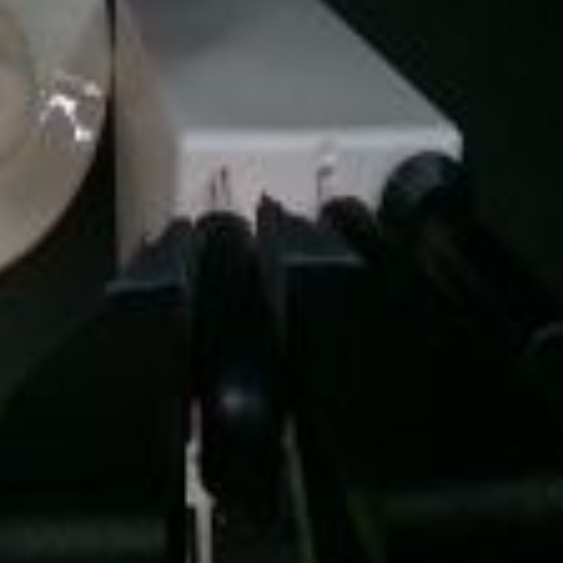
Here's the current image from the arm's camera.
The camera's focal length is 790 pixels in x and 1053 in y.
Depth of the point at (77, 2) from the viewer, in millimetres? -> 307 millimetres
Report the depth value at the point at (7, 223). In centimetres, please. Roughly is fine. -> 29 centimetres
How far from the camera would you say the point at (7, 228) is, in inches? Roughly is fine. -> 12 inches
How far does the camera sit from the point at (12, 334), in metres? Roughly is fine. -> 0.30 metres
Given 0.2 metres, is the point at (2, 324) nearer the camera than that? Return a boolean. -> false
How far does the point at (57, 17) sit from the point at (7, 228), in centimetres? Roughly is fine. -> 7 centimetres
